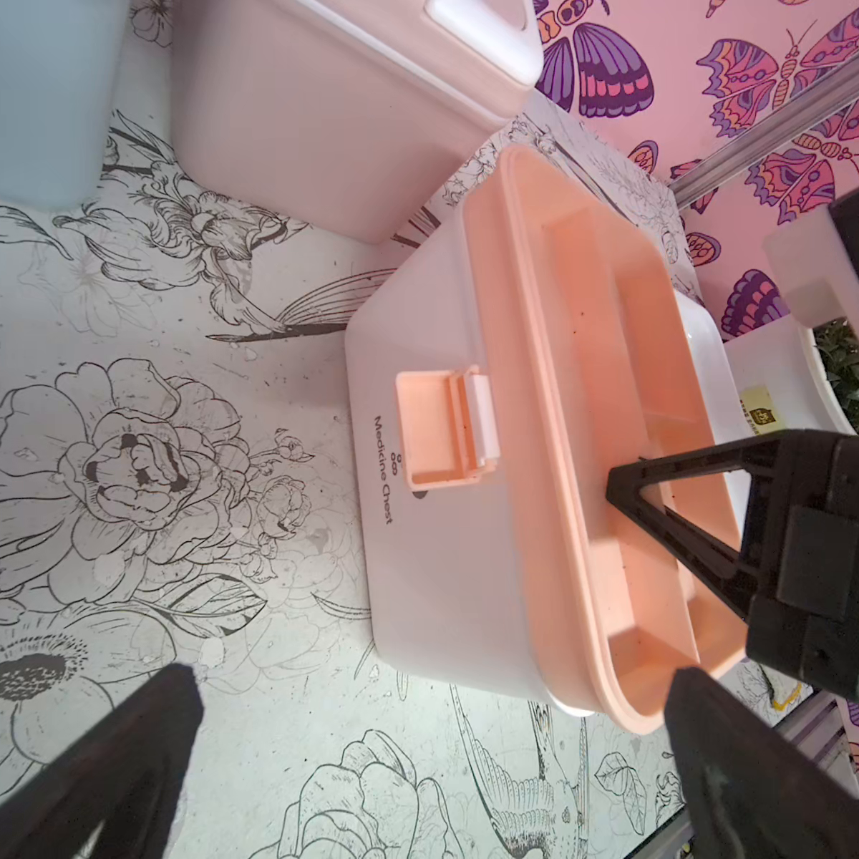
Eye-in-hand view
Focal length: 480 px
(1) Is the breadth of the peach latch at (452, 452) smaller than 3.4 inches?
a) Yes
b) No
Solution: a
